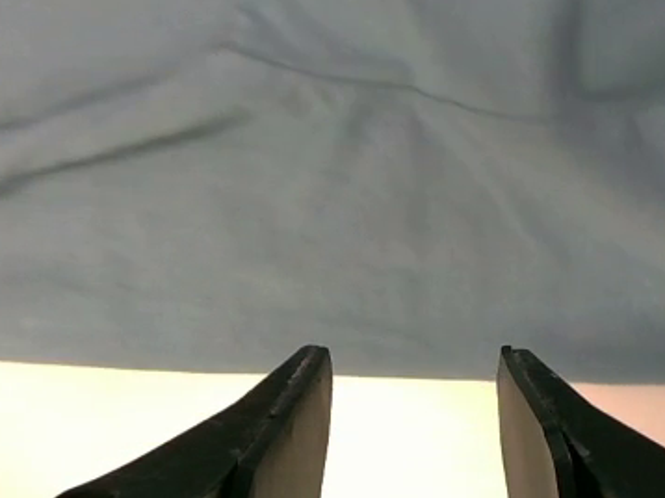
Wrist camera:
What's the depth to the point at <309, 285>? [centimeters] -> 26.2 cm
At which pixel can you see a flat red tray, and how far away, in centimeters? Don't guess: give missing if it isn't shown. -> missing
how far between the point at <619, 223> and the wrinkled cloth at <418, 97>
[centimeters]
Don't guess: give missing if it isn't shown. -> 7.5 cm
what's the real distance the point at <23, 205> to the point at <459, 333>
[centimeters] -> 17.9 cm
